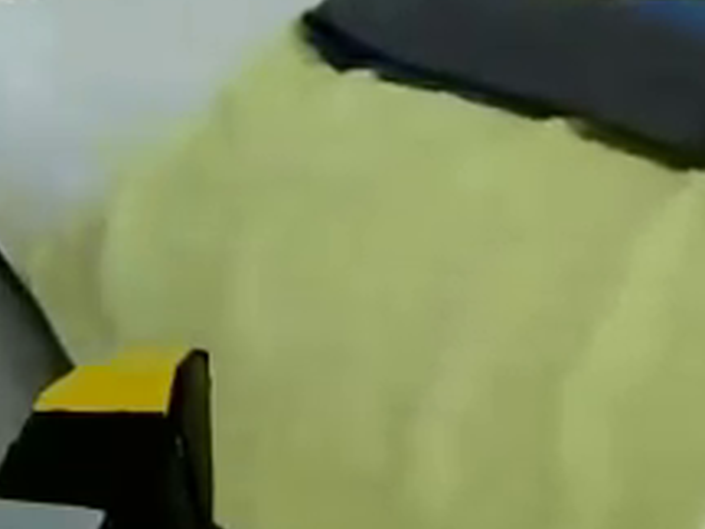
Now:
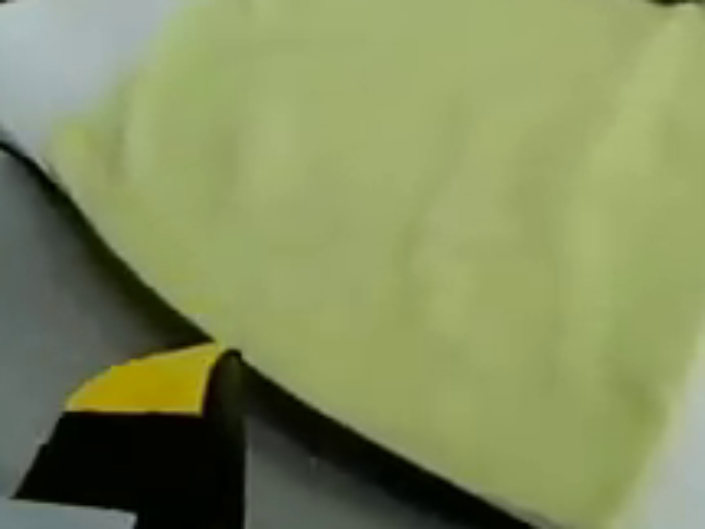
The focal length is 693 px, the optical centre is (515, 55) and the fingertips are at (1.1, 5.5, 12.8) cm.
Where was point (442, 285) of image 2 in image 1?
[432, 461]
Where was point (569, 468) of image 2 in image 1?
out of view
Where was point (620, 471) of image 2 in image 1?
out of view
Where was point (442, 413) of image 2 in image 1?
out of view
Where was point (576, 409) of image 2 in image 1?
out of view
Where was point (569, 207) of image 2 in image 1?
[568, 393]
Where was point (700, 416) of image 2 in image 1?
out of view
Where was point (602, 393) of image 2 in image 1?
out of view
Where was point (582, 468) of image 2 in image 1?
out of view
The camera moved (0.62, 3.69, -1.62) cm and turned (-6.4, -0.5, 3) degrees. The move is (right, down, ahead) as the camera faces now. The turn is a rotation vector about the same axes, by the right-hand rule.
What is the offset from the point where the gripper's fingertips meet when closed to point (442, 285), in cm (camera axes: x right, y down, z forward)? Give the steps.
Same point in image 1: (432, 461)
Lens distortion: too large to triangulate
Depth: about 23.8 cm
Right of the camera: about -2.6 cm
Down from the camera: about 8.3 cm
From the fingertips = (right, down, depth) - fingertips = (-2.6, 8.3, 23.8) - (1.1, 5.5, 12.8) = (-3.7, 2.8, 11.0) cm
Would the fingertips close on that exact spot? no
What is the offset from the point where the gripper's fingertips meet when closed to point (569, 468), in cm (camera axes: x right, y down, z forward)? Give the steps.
Same point in image 1: out of view, so can't triangulate
Depth: about 17.7 cm
Right of the camera: about 1.6 cm
Down from the camera: about 12.2 cm
From the fingertips = (right, down, depth) - fingertips = (1.6, 12.2, 17.7) - (1.1, 5.5, 12.8) = (0.5, 6.7, 4.9) cm
Would the fingertips close on that exact spot? no
